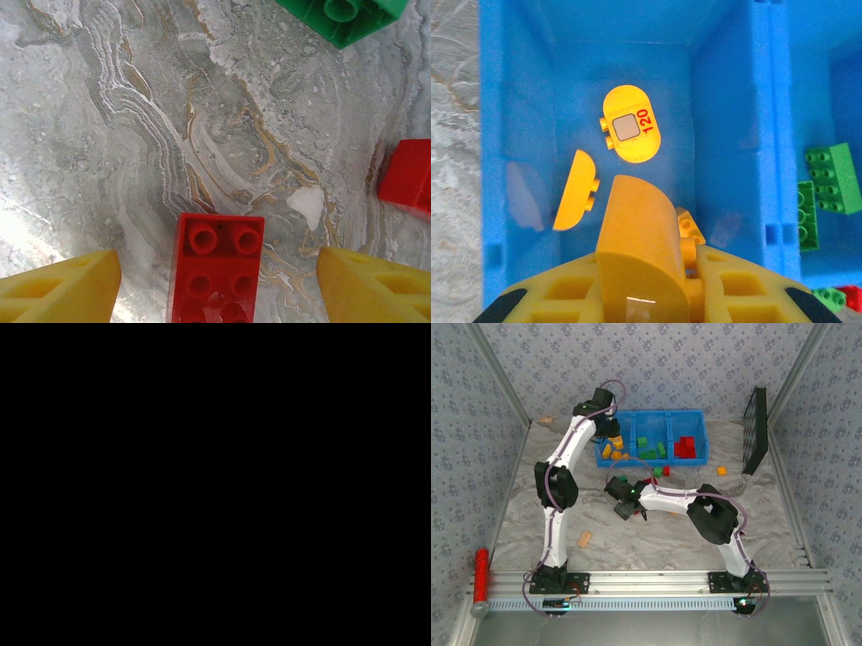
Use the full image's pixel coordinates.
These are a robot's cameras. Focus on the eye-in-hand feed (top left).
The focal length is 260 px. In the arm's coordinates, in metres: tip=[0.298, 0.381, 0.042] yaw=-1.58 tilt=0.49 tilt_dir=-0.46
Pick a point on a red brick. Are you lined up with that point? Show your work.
Red brick: at (215, 269)
Going straight down, the gripper lands at: (217, 258)
Offset right in the image ≈ 0.000 m
Offset up in the image ≈ -0.004 m
Image right, in the arm's axes = (cos(yaw), sin(yaw)) = (cos(-1.58), sin(-1.58)) = (-0.009, -1.000)
Image up, in the arm's axes = (-sin(yaw), cos(yaw)) = (1.000, -0.009)
Move = offset right × image right + offset up × image up = 0.000 × (-0.009, -1.000) + (-0.004) × (1.000, -0.009) = (-0.004, 0.000) m
Goal = tip + move = (0.298, 0.381) + (-0.004, 0.000) = (0.294, 0.381) m
Length of the move = √((-0.004)² + 0.000²) = 0.004 m
Lined up (within 0.02 m)? 0.004 < 0.02, so yes
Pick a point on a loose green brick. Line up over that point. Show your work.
Loose green brick: at (343, 17)
Going straight down, the gripper lands at: (217, 258)
Offset right in the image ≈ 0.054 m
Offset up in the image ≈ 0.094 m
Image right, in the arm's axes = (cos(yaw), sin(yaw)) = (cos(-1.58), sin(-1.58)) = (-0.009, -1.000)
Image up, in the arm's axes = (-sin(yaw), cos(yaw)) = (1.000, -0.009)
Move = offset right × image right + offset up × image up = 0.054 × (-0.009, -1.000) + 0.094 × (1.000, -0.009) = (0.094, -0.055) m
Goal = tip + move = (0.298, 0.381) + (0.094, -0.055) = (0.392, 0.326) m
Length of the move = √(0.094² + (-0.055)²) = 0.109 m
Lined up before the move (within 0.02 m)? 0.109 ≥ 0.02, so no
